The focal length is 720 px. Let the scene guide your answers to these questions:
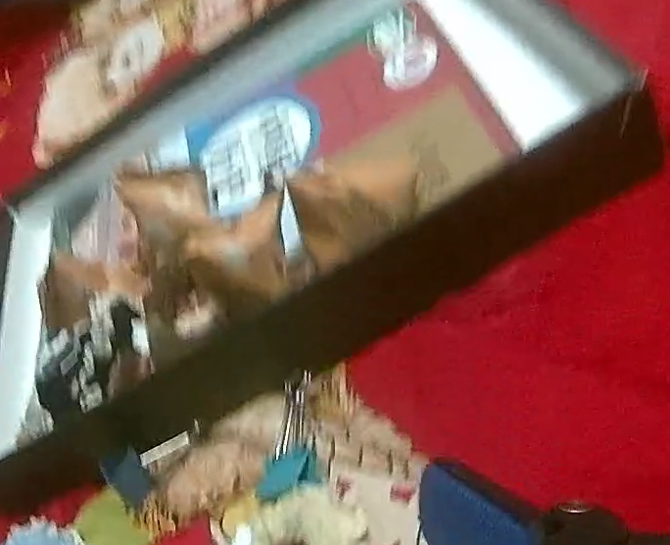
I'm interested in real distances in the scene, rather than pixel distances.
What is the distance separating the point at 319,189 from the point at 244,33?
17.9cm

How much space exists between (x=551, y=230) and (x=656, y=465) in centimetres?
9.6

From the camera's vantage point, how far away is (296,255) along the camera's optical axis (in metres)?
0.278

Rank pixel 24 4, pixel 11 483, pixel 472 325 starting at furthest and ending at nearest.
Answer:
pixel 24 4 → pixel 11 483 → pixel 472 325

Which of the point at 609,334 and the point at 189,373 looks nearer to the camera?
the point at 609,334

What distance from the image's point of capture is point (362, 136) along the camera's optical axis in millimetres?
339

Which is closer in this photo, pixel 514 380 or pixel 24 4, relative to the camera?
pixel 514 380

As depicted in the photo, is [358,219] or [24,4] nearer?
[358,219]

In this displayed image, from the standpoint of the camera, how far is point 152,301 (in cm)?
32.1

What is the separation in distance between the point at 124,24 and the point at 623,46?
0.438 meters

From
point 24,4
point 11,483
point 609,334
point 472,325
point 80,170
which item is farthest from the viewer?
point 24,4

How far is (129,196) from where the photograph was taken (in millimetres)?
326

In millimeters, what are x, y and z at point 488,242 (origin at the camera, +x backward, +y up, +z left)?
(-254, 10, -54)

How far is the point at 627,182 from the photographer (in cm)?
25.2

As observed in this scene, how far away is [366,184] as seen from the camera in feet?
0.904

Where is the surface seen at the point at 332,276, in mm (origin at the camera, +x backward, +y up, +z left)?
(-247, -1, 1)

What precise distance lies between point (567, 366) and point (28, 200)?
34.9 cm

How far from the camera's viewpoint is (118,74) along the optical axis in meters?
0.532

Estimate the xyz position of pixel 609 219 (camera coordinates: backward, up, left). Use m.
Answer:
(-0.252, 0.019, -0.100)

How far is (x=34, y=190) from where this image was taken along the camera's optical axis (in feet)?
1.423

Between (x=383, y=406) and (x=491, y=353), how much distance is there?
0.043 metres

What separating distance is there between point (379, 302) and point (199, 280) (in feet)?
0.218

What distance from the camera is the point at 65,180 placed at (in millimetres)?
434
